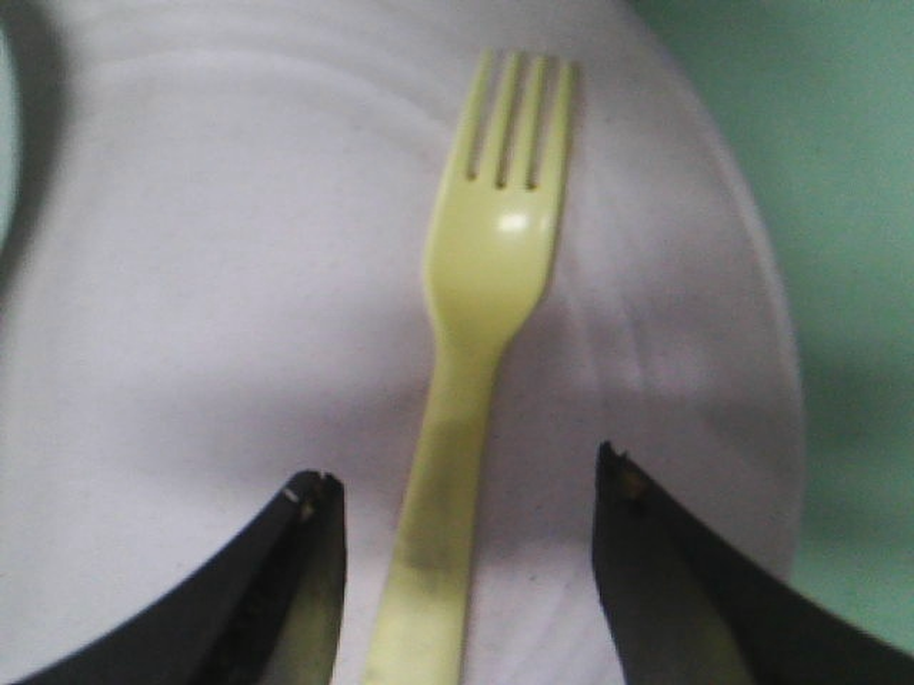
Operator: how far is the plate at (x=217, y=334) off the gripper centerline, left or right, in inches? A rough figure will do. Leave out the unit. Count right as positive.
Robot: -2
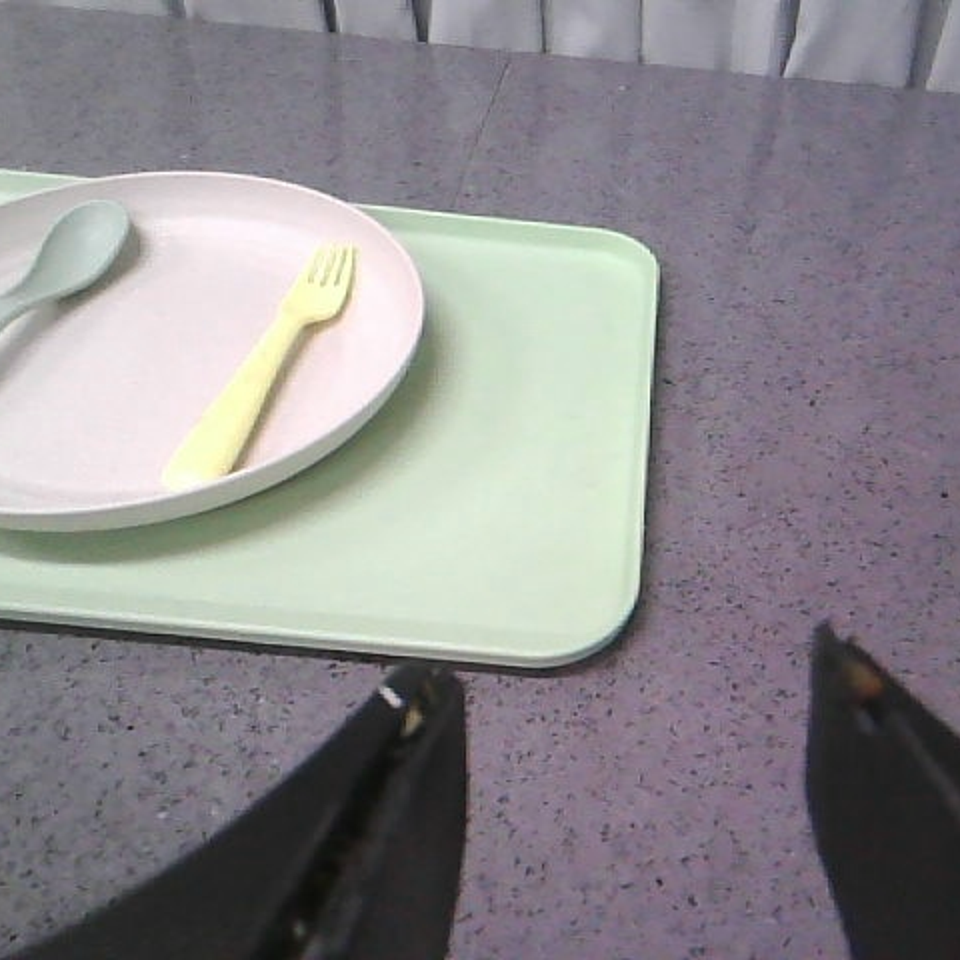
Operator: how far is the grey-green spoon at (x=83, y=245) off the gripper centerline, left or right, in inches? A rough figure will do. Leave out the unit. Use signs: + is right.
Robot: -10
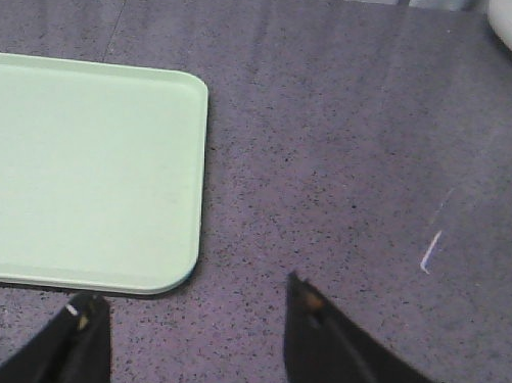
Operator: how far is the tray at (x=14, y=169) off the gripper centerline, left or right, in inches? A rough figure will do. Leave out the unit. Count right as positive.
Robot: -5
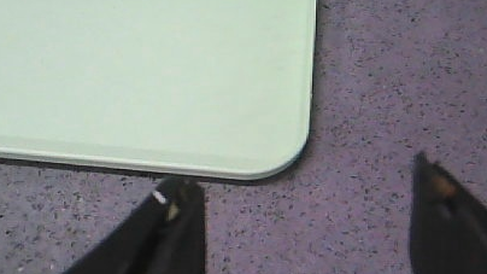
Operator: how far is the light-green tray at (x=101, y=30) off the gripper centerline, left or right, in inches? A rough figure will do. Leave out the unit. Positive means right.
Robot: -5
